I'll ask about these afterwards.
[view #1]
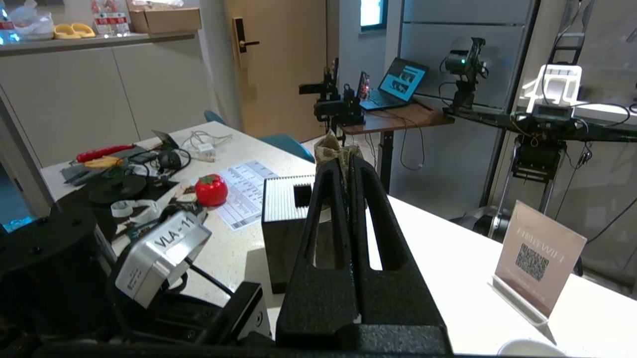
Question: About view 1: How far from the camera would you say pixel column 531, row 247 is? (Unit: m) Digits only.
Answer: 0.47

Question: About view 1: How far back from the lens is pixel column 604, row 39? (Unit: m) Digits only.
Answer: 1.46

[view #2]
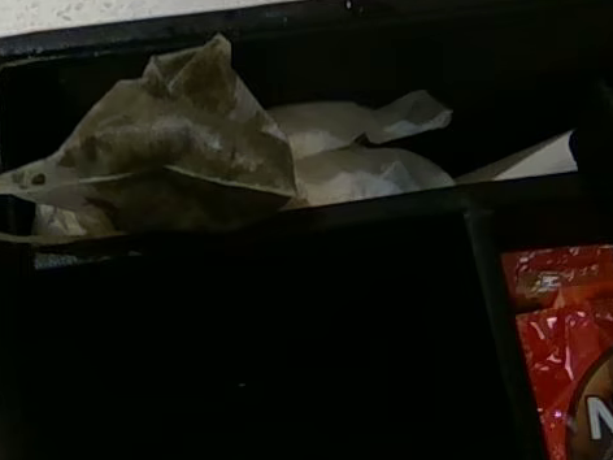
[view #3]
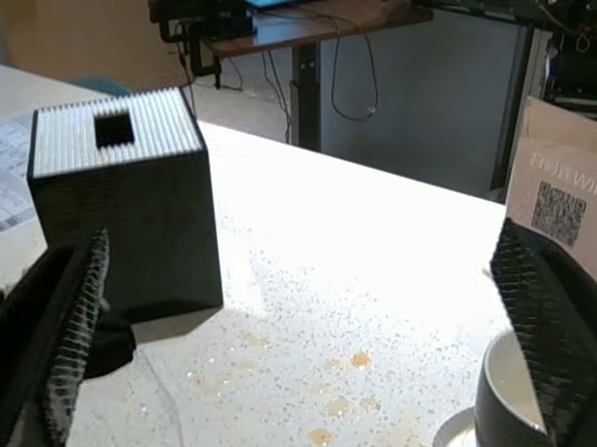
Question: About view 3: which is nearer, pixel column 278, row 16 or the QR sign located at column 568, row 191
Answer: QR sign located at column 568, row 191

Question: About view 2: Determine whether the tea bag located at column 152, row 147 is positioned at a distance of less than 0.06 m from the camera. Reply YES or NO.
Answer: NO

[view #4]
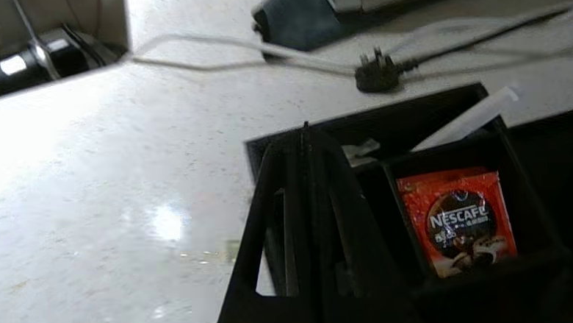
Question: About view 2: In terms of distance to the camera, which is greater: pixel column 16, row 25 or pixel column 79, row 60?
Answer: pixel column 16, row 25

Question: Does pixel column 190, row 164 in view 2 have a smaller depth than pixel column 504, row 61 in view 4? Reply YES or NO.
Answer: YES

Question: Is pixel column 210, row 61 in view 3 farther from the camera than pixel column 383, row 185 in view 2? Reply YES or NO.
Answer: YES

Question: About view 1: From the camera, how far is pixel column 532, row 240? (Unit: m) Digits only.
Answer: 0.47

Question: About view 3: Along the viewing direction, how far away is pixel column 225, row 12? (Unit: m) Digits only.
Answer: 1.36

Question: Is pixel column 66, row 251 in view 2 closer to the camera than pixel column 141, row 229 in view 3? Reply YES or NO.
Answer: YES

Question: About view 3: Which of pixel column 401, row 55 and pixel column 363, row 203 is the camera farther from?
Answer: pixel column 401, row 55

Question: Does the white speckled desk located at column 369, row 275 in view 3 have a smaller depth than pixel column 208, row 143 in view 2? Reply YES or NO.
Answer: NO

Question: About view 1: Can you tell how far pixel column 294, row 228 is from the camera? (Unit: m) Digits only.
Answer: 0.48

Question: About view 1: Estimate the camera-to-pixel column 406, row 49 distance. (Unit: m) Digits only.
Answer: 1.78

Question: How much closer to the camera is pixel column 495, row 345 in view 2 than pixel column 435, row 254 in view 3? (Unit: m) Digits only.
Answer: 0.48

